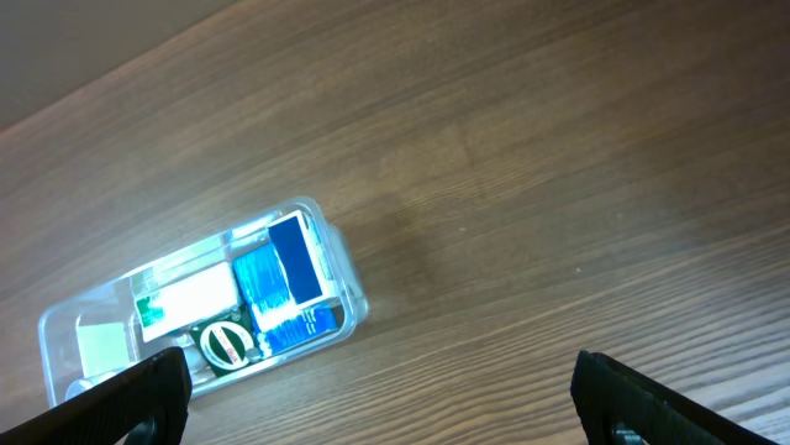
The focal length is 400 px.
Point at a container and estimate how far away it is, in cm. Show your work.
Pixel: (204, 302)
Opposite edges: (47, 389), (348, 255)
Size in the image = √((348 - 47)² + (389 - 255)²) = 329 px
Actual size ≈ 32.2 cm
Depth = focal length × actual size / size in the image = 400 × 32.2 / 329 = 39.1 cm
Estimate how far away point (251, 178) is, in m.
0.486
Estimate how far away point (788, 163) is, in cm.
37.2
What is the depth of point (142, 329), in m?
0.483
